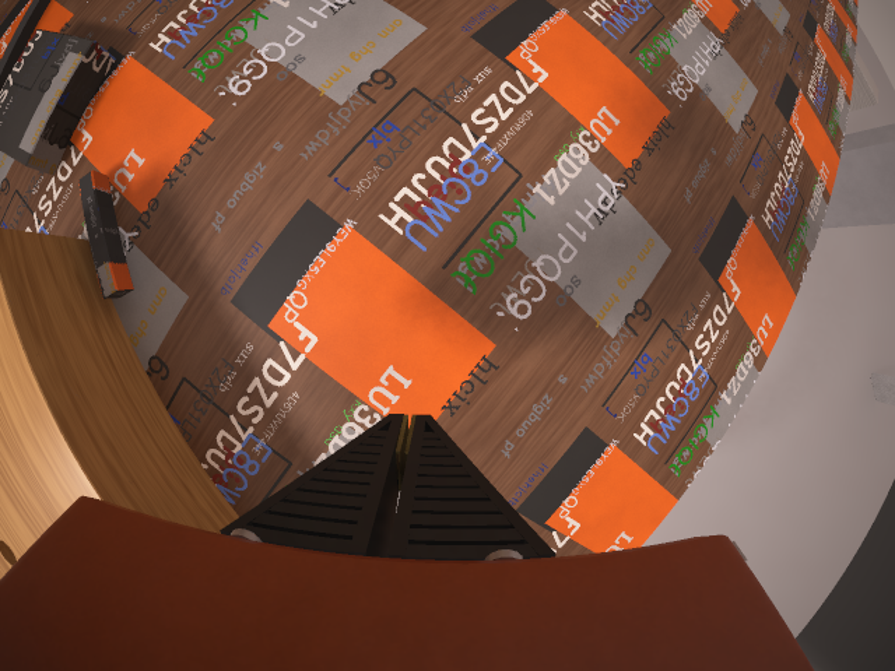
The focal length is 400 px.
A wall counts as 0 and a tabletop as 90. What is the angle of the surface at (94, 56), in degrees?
1
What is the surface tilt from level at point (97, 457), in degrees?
90
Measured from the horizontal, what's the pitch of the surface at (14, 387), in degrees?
0
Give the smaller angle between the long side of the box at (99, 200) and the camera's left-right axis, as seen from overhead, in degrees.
70
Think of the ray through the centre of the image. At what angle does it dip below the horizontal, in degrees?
79
